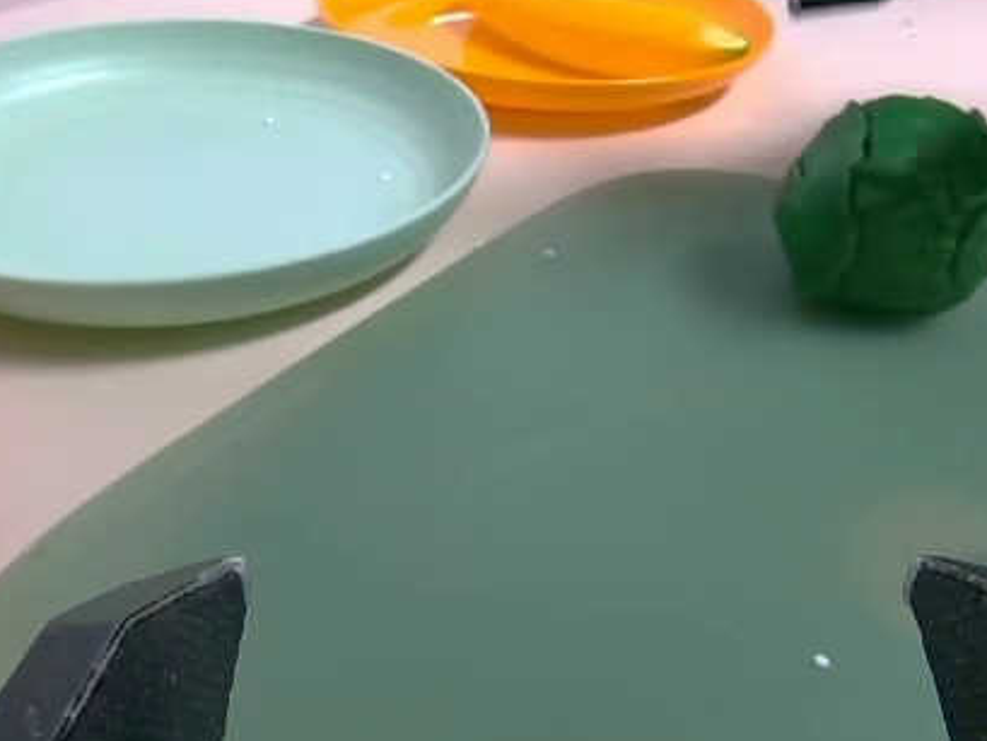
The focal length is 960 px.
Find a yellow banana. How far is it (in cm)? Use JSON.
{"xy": [592, 32], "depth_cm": 40.1}
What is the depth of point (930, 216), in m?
0.234
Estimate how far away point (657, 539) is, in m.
0.194
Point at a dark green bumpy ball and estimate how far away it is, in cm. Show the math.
Pixel: (896, 196)
Edges: (881, 309), (908, 98)
Size in the image = √((908 − 881)² + (309 − 98)²) = 213 px
Actual size ≈ 5.2 cm
Distance from the camera = focal length × actual size ÷ size in the image = 960 × 5.2 ÷ 213 = 23.4 cm
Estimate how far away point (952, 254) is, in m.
0.239
